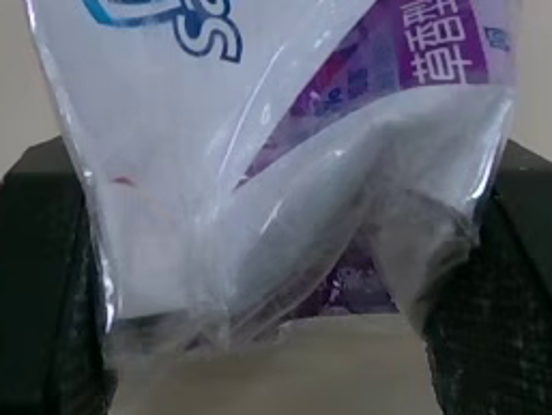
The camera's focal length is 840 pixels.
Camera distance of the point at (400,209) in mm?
79

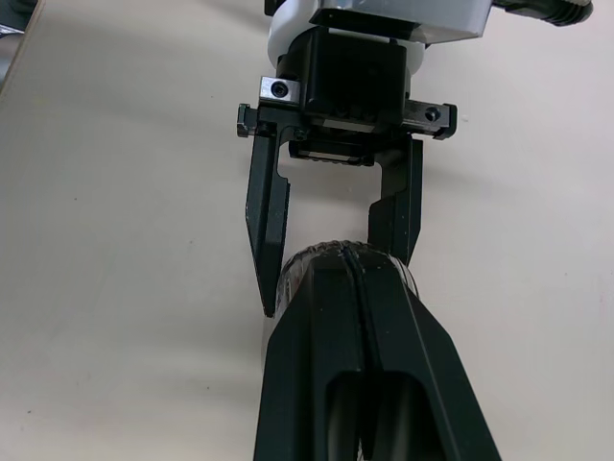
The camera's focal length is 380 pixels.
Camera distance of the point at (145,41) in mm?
221

